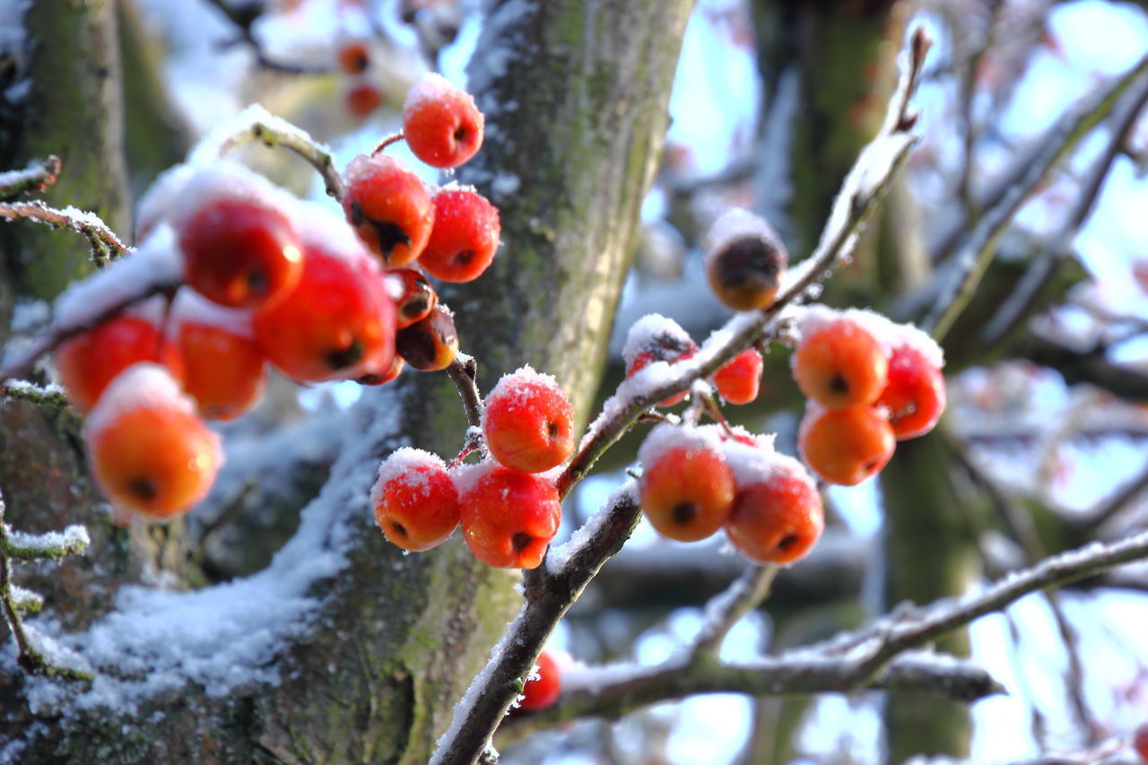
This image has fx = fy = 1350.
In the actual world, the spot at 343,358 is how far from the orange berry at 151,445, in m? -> About 0.028 meters.
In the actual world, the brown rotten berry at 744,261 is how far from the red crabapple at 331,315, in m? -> About 0.061 meters.
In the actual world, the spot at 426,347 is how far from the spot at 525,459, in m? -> About 0.026 meters.
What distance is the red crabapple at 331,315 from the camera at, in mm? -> About 184 millimeters.
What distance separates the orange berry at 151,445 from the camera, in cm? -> About 17.4 centimeters.
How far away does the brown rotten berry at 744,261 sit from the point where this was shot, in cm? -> About 20.0 centimeters.
